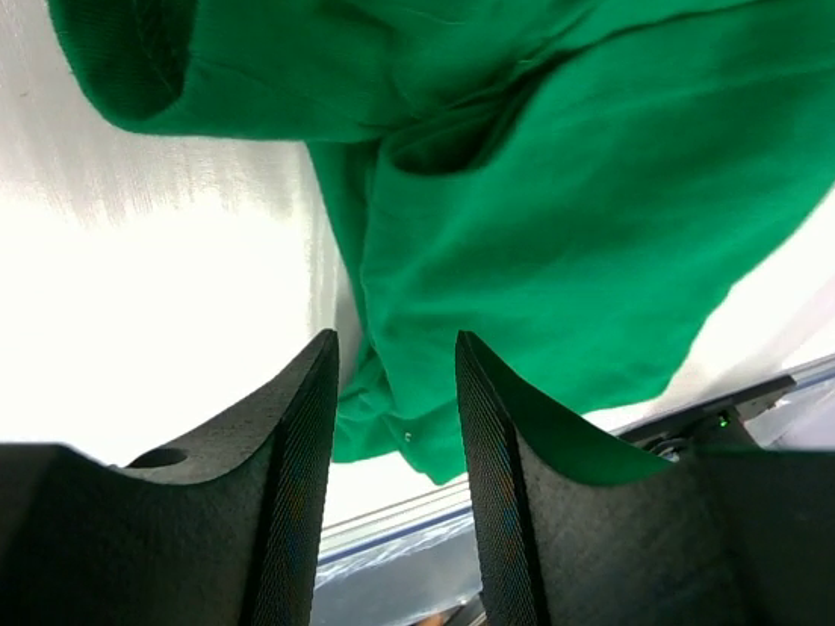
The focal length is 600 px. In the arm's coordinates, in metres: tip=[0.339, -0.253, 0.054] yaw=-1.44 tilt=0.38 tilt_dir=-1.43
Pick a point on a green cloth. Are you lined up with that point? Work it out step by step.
Green cloth: pixel (569, 114)
Going straight down, the gripper lands at: (371, 290)
Error right in the image: about 0.056 m
Error up in the image: about 0.038 m
Image right, in the arm's axes = (cos(yaw), sin(yaw)) = (cos(-1.44), sin(-1.44)) = (0.130, -0.991)
Image up, in the arm's axes = (-sin(yaw), cos(yaw)) = (0.991, 0.130)
Move = error right * image right + error up * image up = 0.056 * (0.130, -0.991) + 0.038 * (0.991, 0.130) = (0.045, -0.051) m
Goal = tip + move = (0.339, -0.253) + (0.045, -0.051) = (0.384, -0.304) m
Distance to move = sqrt(0.045^2 + (-0.051)^2) = 0.068 m
Lined up (within 0.02 m)? 0.068 >= 0.02, so no
